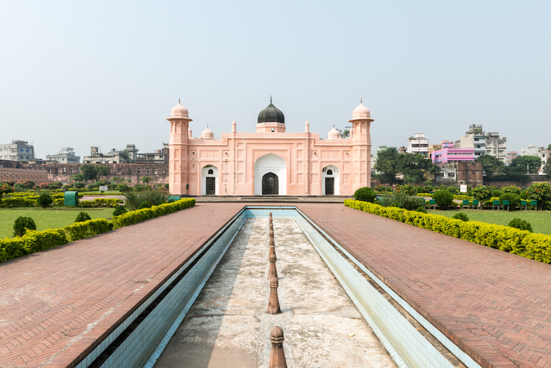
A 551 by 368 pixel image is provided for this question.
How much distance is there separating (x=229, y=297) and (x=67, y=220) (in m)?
10.1

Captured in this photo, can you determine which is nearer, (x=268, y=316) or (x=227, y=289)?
(x=268, y=316)

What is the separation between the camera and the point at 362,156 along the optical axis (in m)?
25.1

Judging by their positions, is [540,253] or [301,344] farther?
[540,253]

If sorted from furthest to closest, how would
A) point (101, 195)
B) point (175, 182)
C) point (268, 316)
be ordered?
point (101, 195)
point (175, 182)
point (268, 316)

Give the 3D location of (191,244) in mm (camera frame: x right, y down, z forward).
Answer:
(-1703, 1217, 6992)

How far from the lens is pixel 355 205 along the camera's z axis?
654 inches

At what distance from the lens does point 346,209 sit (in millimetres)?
16125

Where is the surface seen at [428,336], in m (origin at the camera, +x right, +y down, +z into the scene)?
(1.35, 1.35, 3.07)

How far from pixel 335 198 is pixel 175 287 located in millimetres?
19961

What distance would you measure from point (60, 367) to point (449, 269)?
4.99 metres

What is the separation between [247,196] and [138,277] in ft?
65.7

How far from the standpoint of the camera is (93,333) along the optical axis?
2859 mm

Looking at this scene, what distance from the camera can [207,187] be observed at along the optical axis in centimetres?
2542

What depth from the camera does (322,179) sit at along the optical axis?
25.8 meters

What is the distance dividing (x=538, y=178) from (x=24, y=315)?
72386 millimetres

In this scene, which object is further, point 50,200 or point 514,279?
point 50,200

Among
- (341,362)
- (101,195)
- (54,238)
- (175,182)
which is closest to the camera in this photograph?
(341,362)

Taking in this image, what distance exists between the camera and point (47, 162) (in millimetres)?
74875

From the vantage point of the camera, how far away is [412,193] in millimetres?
19500

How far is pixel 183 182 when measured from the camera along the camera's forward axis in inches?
969

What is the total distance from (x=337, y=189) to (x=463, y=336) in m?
23.0

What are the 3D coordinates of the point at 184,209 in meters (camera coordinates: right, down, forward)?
(-4.19, 1.20, 16.03)
